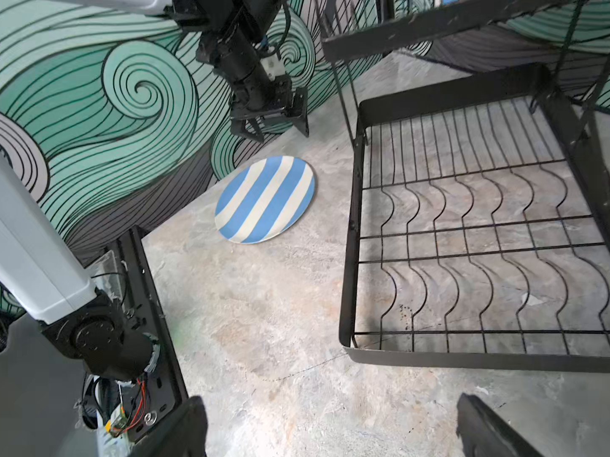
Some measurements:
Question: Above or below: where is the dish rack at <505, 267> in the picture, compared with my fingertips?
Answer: above

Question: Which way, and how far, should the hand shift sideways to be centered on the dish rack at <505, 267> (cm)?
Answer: 20.9 cm right

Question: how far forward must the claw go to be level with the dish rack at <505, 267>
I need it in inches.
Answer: 9.1 in

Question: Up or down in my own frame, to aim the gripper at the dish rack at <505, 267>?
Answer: down

